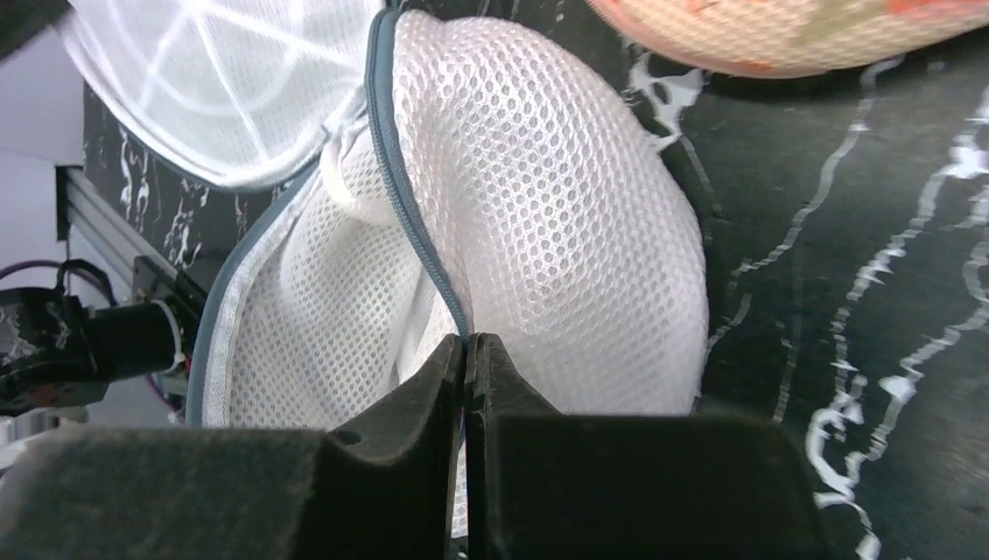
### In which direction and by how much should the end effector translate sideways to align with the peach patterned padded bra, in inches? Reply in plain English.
3.0 inches to the right, approximately.

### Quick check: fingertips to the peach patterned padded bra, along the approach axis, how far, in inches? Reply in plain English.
Around 2.0 inches forward.

